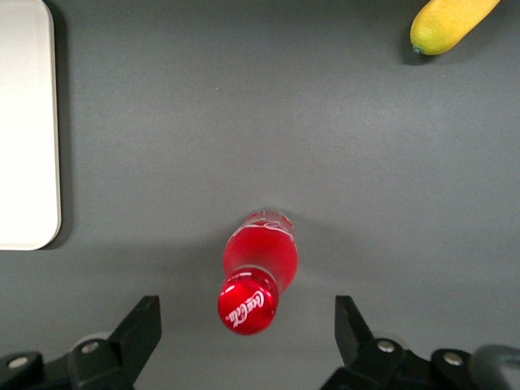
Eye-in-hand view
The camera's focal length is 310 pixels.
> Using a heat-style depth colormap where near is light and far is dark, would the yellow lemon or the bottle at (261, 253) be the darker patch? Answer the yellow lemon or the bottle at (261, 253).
the yellow lemon
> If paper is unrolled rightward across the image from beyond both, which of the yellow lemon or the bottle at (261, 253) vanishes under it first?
the bottle
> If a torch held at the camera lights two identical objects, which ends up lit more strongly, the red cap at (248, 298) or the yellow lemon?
the red cap
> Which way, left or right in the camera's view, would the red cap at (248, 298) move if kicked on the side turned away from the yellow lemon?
right
